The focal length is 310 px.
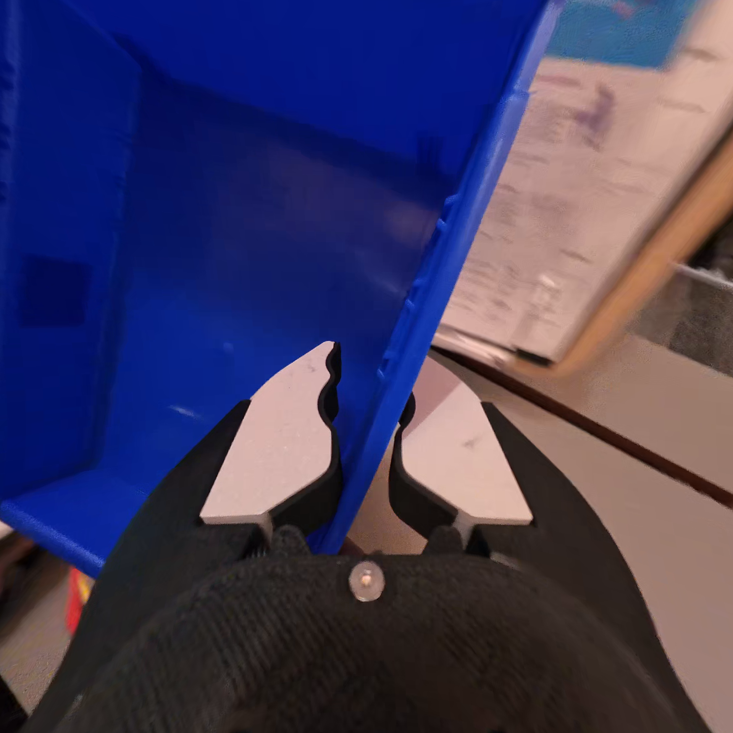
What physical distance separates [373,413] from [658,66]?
290 millimetres

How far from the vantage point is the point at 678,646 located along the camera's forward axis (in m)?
0.31

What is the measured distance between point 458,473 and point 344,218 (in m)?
0.16

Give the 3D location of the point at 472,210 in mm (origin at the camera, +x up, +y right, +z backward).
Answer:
(42, 29, -83)

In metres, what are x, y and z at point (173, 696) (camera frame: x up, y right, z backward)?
(-0.042, -0.025, -0.039)

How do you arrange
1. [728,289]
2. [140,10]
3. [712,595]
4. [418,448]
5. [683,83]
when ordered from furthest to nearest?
1. [728,289]
2. [712,595]
3. [683,83]
4. [140,10]
5. [418,448]

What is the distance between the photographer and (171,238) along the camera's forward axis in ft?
0.67

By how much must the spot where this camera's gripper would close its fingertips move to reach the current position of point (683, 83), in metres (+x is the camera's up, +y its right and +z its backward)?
(0.170, 0.200, -0.049)

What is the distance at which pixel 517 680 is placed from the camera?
0.04m

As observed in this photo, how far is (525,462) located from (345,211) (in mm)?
161

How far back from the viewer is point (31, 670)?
324mm

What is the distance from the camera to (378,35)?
112 millimetres

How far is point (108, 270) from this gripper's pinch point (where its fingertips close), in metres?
0.20

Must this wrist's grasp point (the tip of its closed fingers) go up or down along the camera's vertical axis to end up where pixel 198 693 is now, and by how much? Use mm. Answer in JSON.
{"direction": "down", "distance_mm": 50}

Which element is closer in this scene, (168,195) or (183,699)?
(183,699)

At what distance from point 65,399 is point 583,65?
0.42m

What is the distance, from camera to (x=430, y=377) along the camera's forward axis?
4.12 inches

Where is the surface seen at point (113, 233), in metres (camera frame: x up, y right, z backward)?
(0.089, -0.168, -0.204)

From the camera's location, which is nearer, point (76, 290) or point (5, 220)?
point (5, 220)

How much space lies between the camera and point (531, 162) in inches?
9.65

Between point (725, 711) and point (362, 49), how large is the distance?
1.918 ft

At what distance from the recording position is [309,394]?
0.316ft

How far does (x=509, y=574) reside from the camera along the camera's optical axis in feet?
0.17

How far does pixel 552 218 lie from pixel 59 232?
347 mm

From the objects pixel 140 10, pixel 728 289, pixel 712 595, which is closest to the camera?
pixel 140 10

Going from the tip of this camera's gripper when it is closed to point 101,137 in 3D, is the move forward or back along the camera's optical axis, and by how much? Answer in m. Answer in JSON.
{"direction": "forward", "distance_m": 0.034}

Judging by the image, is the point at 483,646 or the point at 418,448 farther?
the point at 418,448
